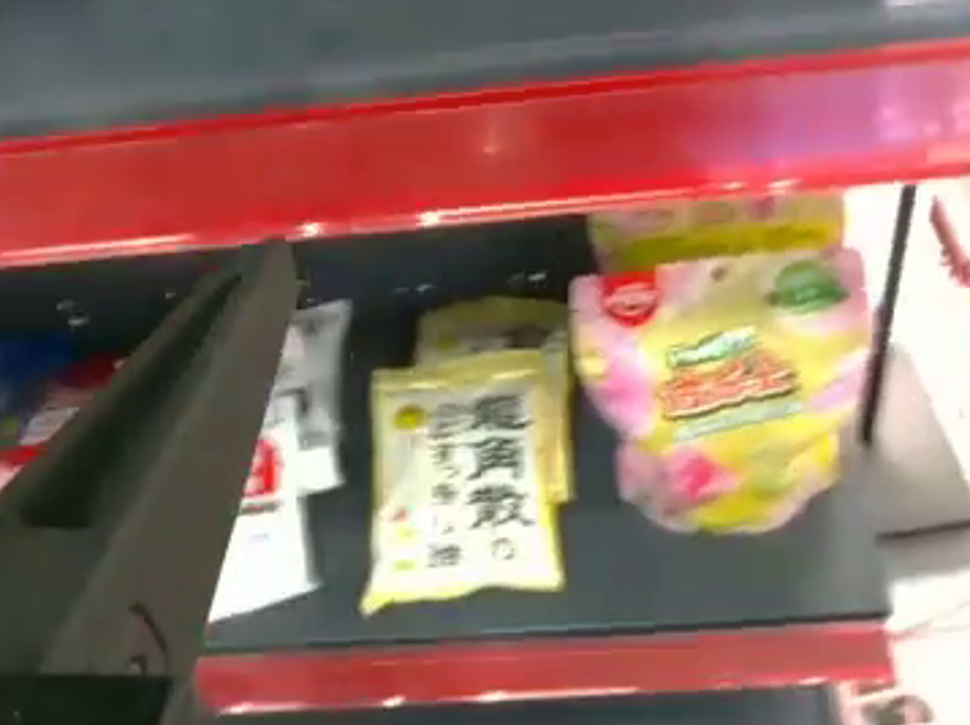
### For a two-finger grasp, how wide is the white bag located at 474,476, in centimeters? Number only.
12.3

### Whats the length of the white bag located at 474,476
Measure in centimeters. Number only.
17.5

### Where along the depth axis is the pink-and-yellow bag located at 732,381, counting from the camera, in centimeters? Number only.
53.5

